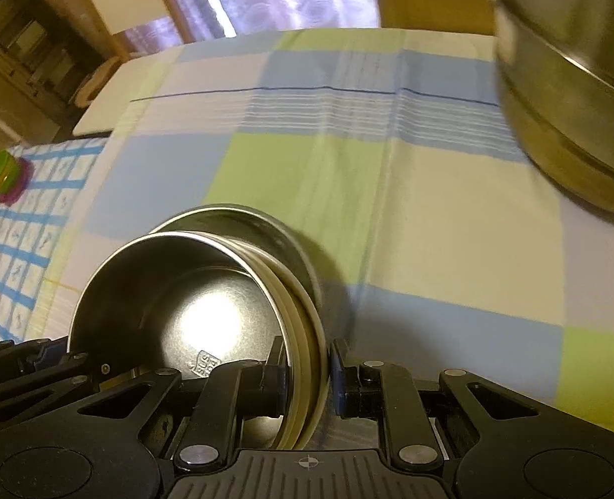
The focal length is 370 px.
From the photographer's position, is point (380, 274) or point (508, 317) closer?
point (508, 317)

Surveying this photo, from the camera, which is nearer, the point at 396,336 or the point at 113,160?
the point at 396,336

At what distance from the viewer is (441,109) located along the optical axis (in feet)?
1.163

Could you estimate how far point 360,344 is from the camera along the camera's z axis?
11.11 inches

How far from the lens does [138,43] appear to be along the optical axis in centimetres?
152.1

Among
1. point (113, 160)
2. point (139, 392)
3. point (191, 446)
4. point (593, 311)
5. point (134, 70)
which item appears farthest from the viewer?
point (134, 70)

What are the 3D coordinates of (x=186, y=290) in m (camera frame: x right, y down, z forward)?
(-0.057, 0.020, 0.171)

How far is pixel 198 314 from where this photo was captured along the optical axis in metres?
0.170

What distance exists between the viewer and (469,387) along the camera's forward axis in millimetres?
83

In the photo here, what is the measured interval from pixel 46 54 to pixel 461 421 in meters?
2.366

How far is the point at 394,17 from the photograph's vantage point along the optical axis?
1.366 ft

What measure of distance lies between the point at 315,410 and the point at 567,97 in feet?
0.828

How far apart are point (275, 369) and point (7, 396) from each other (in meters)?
0.098

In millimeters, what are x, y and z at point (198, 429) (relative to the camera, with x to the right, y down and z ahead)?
(-21, 35, 64)

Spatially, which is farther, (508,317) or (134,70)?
(134,70)

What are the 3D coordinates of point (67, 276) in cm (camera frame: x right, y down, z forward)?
(-29.6, 3.2, 39.2)

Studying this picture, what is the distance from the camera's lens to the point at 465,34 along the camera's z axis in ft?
1.293

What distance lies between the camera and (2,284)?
852mm

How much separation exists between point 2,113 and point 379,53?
74.59 inches

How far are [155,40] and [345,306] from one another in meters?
1.826

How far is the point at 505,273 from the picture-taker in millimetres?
272

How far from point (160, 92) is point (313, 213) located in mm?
336

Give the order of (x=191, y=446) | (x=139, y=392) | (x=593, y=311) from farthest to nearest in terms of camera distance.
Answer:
(x=593, y=311) → (x=139, y=392) → (x=191, y=446)
